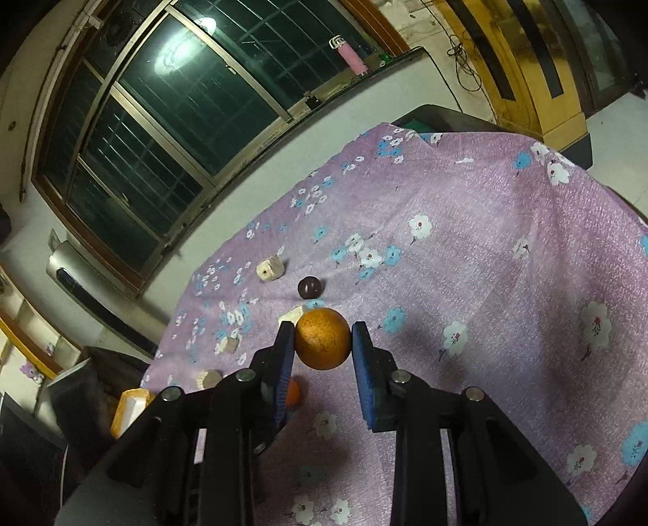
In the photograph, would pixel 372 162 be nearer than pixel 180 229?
Yes

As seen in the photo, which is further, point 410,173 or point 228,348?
point 228,348

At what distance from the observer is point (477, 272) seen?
0.153 meters

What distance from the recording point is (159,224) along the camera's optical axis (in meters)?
1.586

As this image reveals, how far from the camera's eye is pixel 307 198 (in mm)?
491

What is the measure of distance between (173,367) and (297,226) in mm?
396

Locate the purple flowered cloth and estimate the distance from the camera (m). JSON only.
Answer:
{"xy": [487, 283], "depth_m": 0.143}

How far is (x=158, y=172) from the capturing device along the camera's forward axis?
1.387 metres

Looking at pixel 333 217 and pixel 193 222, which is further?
pixel 193 222

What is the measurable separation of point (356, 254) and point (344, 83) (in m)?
1.119

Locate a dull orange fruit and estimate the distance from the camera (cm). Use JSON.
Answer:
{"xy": [322, 340], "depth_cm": 10.9}

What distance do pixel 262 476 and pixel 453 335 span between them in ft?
0.649

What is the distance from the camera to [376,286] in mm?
227

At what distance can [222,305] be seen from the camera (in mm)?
385

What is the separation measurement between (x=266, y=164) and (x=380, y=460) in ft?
4.270

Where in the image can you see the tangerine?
(293, 392)

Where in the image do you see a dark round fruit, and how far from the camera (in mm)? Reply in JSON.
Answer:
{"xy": [310, 287], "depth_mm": 273}

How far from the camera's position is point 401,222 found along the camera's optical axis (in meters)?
0.235

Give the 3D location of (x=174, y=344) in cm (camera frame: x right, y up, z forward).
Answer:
(-36.1, -19.1, 51.5)

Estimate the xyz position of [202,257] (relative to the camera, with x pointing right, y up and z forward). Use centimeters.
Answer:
(-80.8, 6.5, 156.5)

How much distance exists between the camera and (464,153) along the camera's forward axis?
22.5 centimetres
